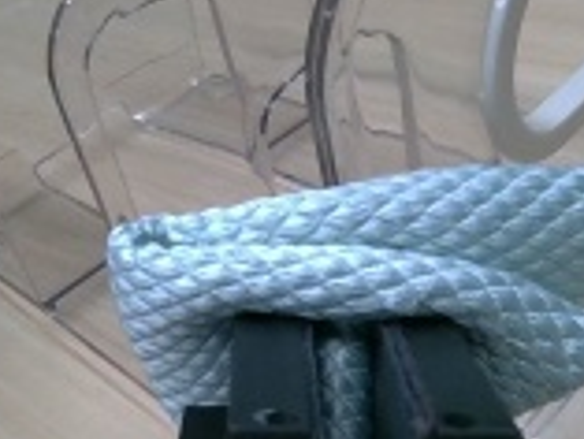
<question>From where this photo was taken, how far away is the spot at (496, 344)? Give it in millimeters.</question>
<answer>92 millimeters</answer>
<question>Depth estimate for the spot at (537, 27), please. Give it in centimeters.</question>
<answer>36.9 centimeters</answer>
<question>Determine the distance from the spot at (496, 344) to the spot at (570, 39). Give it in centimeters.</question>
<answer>29.3 centimeters</answer>
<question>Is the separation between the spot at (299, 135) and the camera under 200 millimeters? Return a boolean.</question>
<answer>false</answer>
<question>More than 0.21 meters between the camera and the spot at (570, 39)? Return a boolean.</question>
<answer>true</answer>
